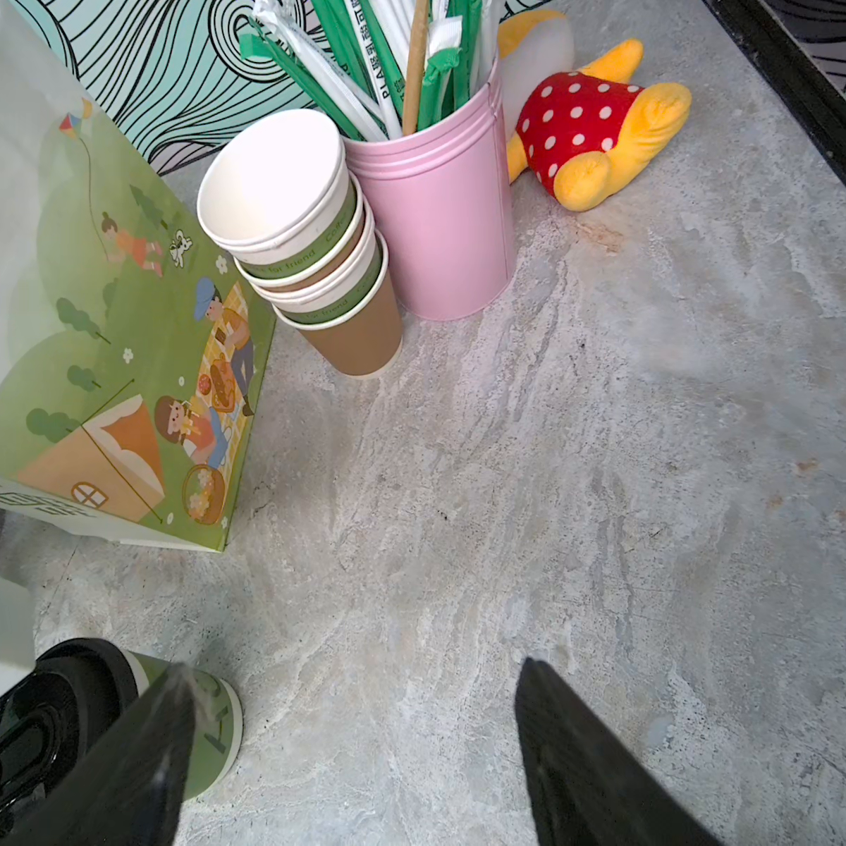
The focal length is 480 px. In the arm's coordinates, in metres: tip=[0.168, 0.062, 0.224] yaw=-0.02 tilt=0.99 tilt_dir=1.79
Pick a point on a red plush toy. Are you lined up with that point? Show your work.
Red plush toy: pixel (588, 124)
Going straight down, the gripper lands at: (477, 681)
Error right in the picture ≈ 0.127 m
Error up in the picture ≈ 0.332 m
Picture right, in the arm's axes = (cos(yaw), sin(yaw)) = (cos(-0.02), sin(-0.02)) = (1.000, -0.020)
Picture up, in the arm's axes = (-sin(yaw), cos(yaw)) = (0.020, 1.000)
Move = error right × picture right + error up × picture up = 0.127 × (1.000, -0.020) + 0.332 × (0.020, 1.000) = (0.134, 0.329) m
New position = tip + move = (0.168, 0.062) + (0.134, 0.329) = (0.302, 0.391) m
Length of the move = √(0.134² + 0.329²) = 0.355 m
Lined up (within 0.02 m)? 0.355 ≥ 0.02, so no
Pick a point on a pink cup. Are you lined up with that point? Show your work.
Pink cup: pixel (440, 212)
Going straight down, the gripper lands at: (477, 681)
Error right in the picture ≈ 0.021 m (measured in the arm's xy plane; from this camera angle, the point appears left of the landing spot)
Error up in the picture ≈ 0.242 m
Picture right, in the arm's axes = (cos(yaw), sin(yaw)) = (cos(-0.02), sin(-0.02)) = (1.000, -0.020)
Picture up, in the arm's axes = (-sin(yaw), cos(yaw)) = (0.020, 1.000)
Move = error right × picture right + error up × picture up = 0.021 × (1.000, -0.020) + 0.242 × (0.020, 1.000) = (0.026, 0.242) m
New position = tip + move = (0.168, 0.062) + (0.026, 0.242) = (0.194, 0.304) m
Length of the move = √(0.026² + 0.242²) = 0.243 m
Lined up (within 0.02 m)? 0.243 ≥ 0.02, so no
